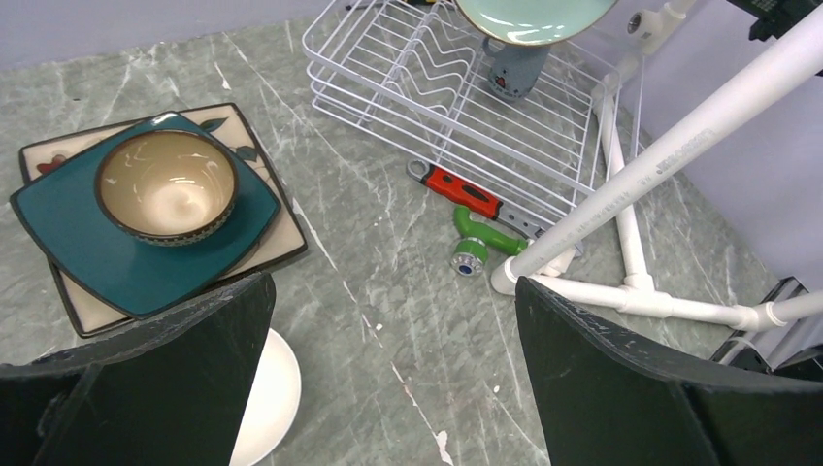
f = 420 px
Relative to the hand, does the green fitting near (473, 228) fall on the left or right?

Right.

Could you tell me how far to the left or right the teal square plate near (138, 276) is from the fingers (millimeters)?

238 millimeters to the left.

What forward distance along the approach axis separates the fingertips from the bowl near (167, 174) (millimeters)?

~214 millimeters.

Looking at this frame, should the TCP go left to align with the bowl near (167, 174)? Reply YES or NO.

YES.

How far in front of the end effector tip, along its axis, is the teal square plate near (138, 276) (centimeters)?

~12.3 centimeters.

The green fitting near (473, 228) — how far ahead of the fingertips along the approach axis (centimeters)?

~24.8 centimeters.

